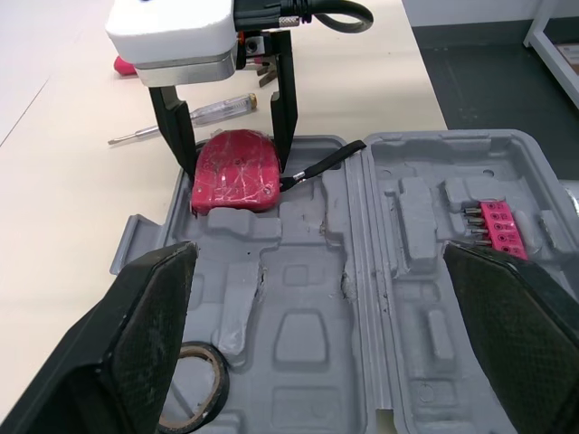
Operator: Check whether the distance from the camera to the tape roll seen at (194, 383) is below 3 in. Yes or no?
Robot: No
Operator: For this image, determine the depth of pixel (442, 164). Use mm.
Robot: 252
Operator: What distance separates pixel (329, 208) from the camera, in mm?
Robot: 231
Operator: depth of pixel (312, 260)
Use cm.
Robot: 22.0
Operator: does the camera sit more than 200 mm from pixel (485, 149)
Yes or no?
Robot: Yes
